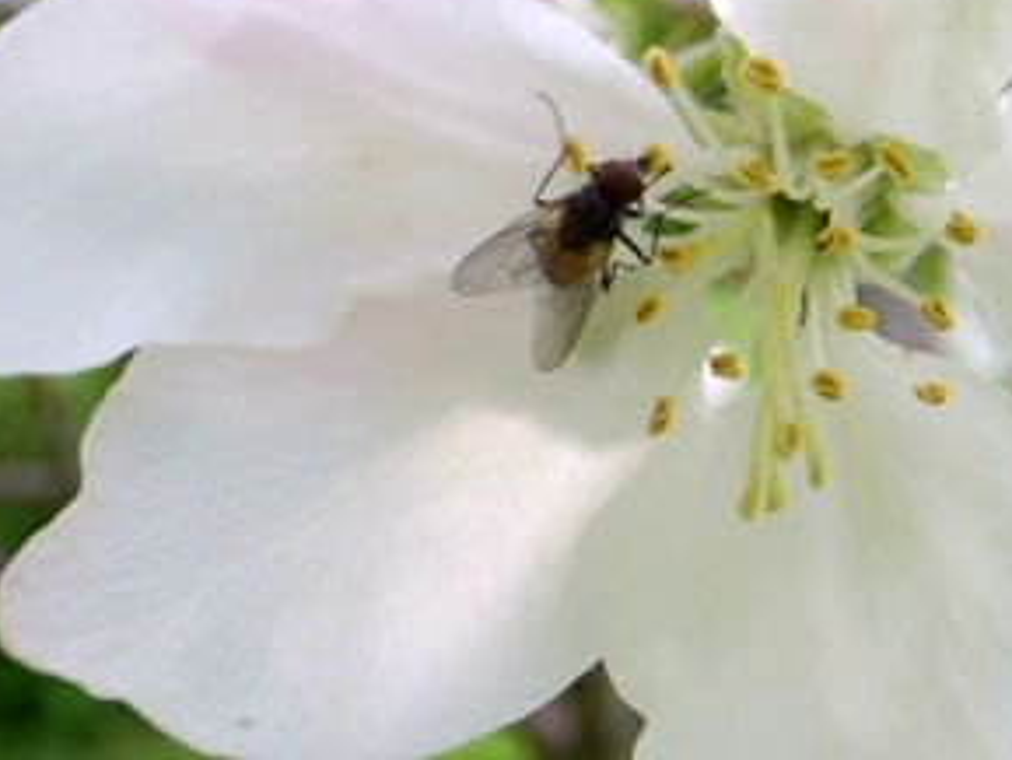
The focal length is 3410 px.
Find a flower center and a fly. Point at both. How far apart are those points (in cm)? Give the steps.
Flower center: pixel (796, 253), depth ~ 10.7 cm
Fly: pixel (565, 250), depth ~ 9.7 cm
Gap across the image ~ 0.6 cm
Depth gap = 10.7 - 9.7 = 1.0 cm
Total distance = sqrt(gap across the image**2 + depth gap**2) = sqrt(0.6**2 + 1.0**2) = 1.2 cm
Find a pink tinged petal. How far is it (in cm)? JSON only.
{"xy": [229, 148], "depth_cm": 9.2}
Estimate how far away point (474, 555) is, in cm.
9.9
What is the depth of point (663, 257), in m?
0.11
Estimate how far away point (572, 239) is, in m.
0.10
